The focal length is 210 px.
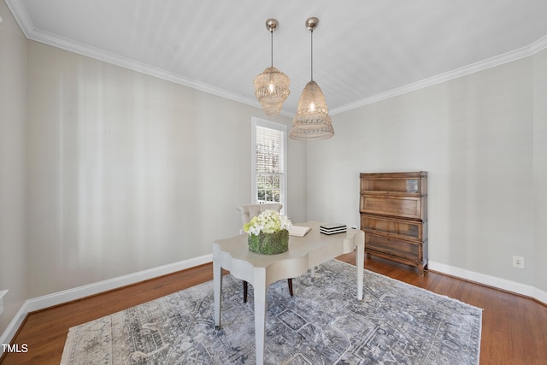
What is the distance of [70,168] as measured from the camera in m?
2.21

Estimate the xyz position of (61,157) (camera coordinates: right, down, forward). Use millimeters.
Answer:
(-2197, -256, 2170)

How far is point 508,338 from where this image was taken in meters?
1.70

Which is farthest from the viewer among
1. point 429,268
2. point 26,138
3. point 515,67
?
point 429,268

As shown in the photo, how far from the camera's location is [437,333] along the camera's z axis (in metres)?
1.73

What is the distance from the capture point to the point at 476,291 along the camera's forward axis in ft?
8.03

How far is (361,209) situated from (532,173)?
1893mm

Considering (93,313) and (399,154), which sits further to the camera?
(399,154)

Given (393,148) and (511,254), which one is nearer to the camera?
(511,254)

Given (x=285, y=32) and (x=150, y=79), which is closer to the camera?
(x=285, y=32)

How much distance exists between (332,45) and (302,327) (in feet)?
9.16

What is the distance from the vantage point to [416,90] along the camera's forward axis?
314 centimetres

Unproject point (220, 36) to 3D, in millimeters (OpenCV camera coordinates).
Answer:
(-546, -1494, 2145)

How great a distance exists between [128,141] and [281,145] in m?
2.61

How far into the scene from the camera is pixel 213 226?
3305 millimetres

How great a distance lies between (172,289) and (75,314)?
84 cm

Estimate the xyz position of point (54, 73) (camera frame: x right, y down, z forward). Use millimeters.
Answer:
(-2245, -1120, 2148)

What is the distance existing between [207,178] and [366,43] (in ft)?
8.69

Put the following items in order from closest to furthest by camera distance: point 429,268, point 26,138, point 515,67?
1. point 26,138
2. point 515,67
3. point 429,268

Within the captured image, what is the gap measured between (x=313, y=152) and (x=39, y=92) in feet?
13.4

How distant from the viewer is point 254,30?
2062mm

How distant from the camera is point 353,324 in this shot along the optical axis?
72.2 inches

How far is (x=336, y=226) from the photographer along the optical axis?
2.14m
